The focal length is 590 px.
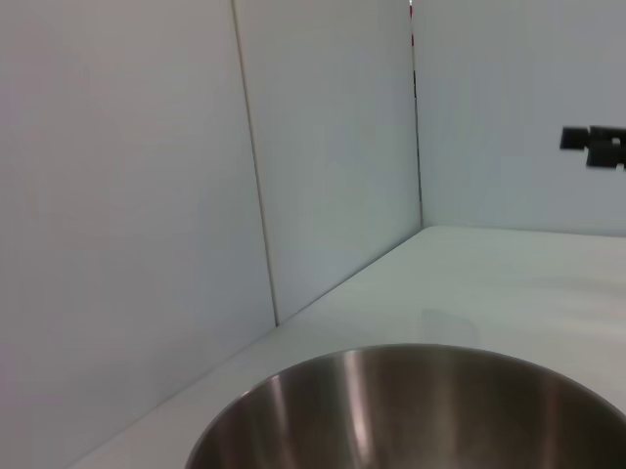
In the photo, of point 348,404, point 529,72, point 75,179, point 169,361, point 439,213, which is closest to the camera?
point 348,404

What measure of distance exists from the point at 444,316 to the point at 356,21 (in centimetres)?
37.1

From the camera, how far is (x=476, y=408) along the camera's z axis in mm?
363

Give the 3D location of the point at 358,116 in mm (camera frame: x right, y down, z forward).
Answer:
(66, -153, 756)

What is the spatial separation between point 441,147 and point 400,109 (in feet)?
0.30

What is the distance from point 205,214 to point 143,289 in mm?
92

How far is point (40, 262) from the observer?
424mm

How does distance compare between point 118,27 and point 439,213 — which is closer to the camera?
point 118,27

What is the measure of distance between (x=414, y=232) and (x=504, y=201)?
0.459 feet

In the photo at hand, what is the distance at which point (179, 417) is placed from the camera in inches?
19.93

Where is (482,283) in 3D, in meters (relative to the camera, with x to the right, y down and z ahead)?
(0.206, 0.055, 0.700)

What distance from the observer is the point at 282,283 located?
2.144ft

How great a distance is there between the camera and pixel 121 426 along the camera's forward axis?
19.60 inches

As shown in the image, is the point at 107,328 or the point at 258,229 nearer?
the point at 107,328

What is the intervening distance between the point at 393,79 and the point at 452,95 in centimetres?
9.6

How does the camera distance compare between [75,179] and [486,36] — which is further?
[486,36]

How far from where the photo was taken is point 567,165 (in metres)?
0.80

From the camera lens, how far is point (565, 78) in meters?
0.77

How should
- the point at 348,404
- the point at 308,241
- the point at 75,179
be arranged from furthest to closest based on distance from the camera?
the point at 308,241
the point at 75,179
the point at 348,404

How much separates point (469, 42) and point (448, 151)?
0.15 metres

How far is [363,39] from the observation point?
2.454 ft

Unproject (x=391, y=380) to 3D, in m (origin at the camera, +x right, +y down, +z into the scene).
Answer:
(0.055, 0.093, 0.385)

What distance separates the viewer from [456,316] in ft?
2.05
